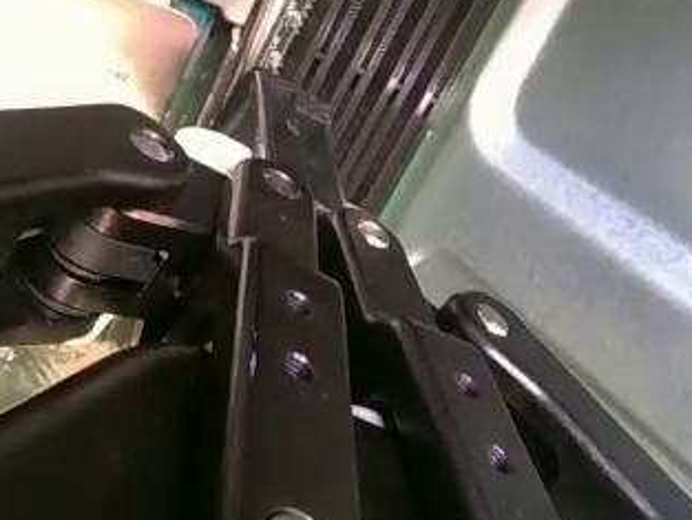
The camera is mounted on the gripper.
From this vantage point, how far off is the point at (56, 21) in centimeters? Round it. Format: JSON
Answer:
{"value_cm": 12}
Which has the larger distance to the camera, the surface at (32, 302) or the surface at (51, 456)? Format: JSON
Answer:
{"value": "surface at (32, 302)"}
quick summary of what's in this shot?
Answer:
A close-up of a black jointed gripper reaching toward a row of long dark parallel slots, with a smooth grey panel with a raised or recessed outline on the right.
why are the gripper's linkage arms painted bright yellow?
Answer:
They aren't yellow, the linkage arms are black.
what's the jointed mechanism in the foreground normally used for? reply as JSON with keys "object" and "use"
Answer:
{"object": "robot gripper", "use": "grasping and holding objects"}
